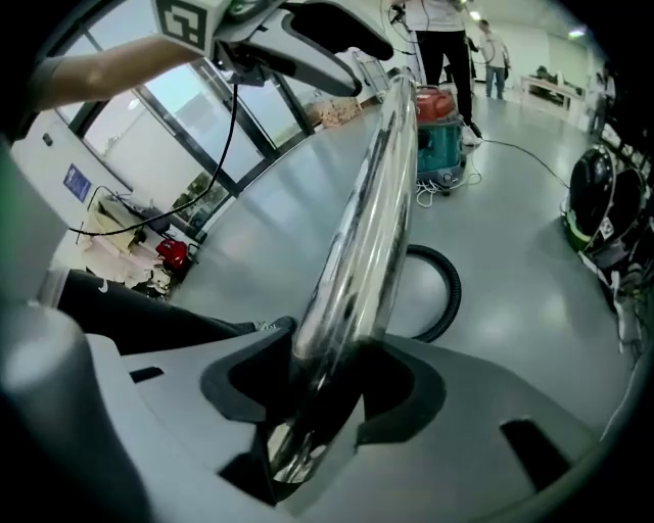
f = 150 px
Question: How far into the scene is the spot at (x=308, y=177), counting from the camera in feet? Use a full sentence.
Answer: The estimated depth of the spot at (x=308, y=177) from the camera is 4.5 ft.

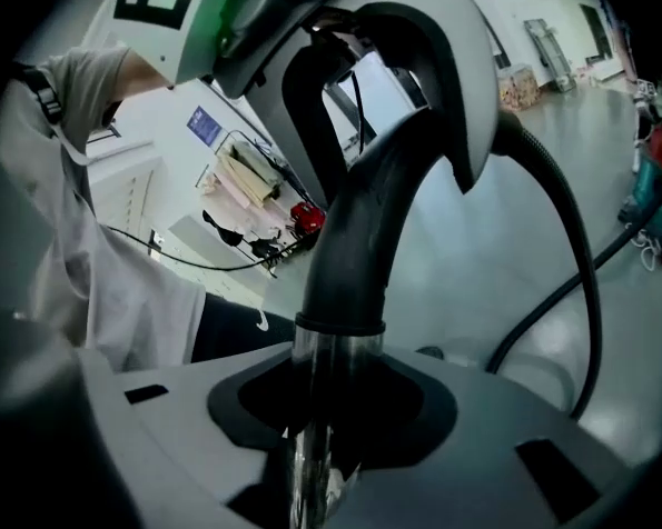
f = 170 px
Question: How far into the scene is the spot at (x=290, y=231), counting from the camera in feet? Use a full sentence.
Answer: The estimated depth of the spot at (x=290, y=231) from the camera is 6.2 ft.

